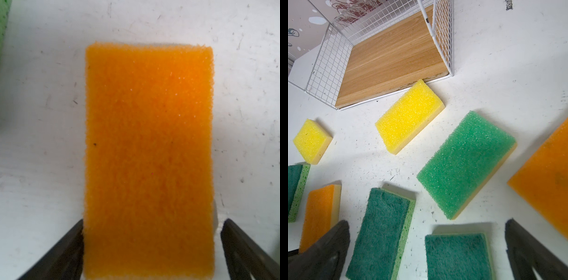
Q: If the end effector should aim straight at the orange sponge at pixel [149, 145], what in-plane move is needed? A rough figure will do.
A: The offset is 0.00 meters left and 0.05 meters up.
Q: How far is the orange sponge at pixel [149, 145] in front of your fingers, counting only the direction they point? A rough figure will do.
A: The orange sponge at pixel [149, 145]: 0.01 meters.
